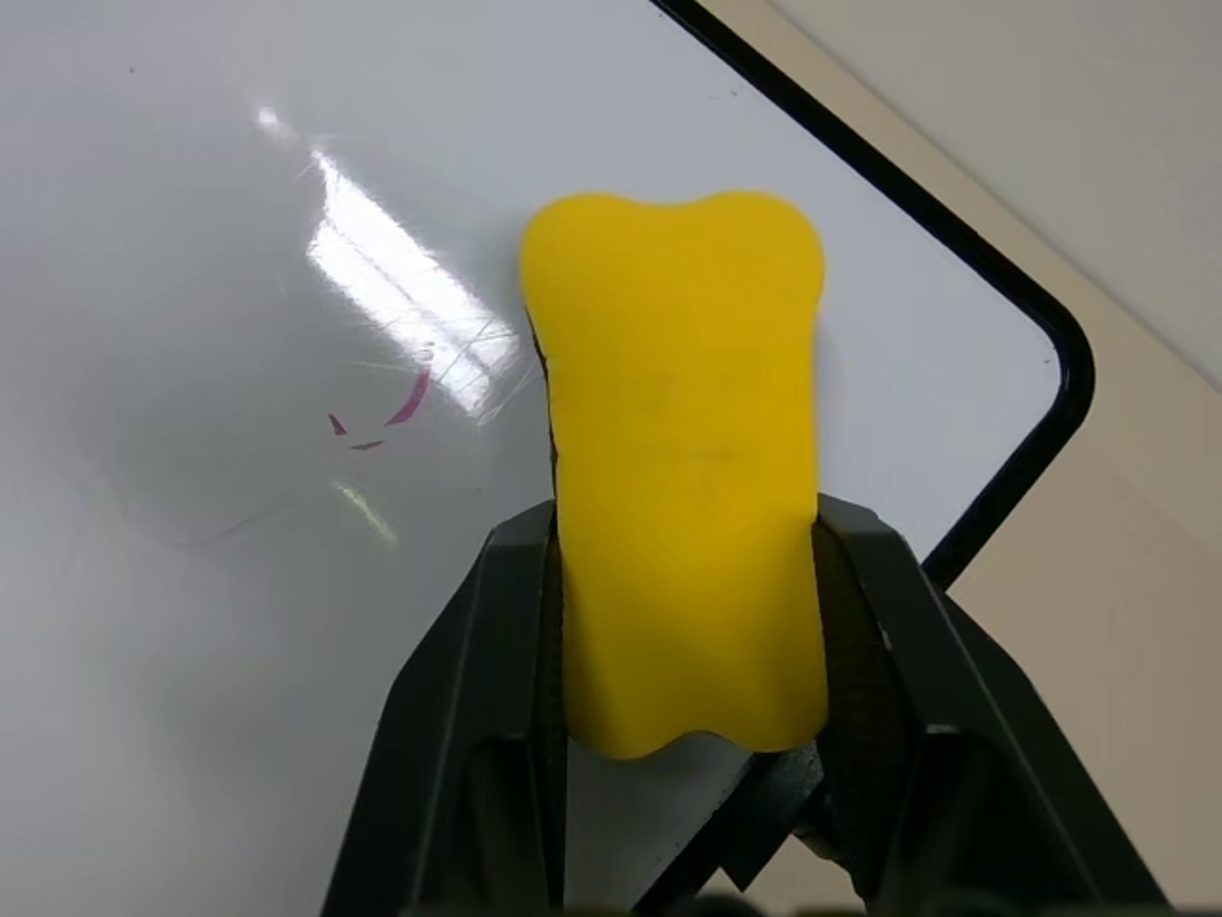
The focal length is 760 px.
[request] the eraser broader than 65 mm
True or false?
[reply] false
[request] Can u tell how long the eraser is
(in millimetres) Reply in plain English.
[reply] I'd say 65 mm.
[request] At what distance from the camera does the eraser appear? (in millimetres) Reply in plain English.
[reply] About 86 mm.
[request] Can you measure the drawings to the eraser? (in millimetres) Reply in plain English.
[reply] Roughly 50 mm.
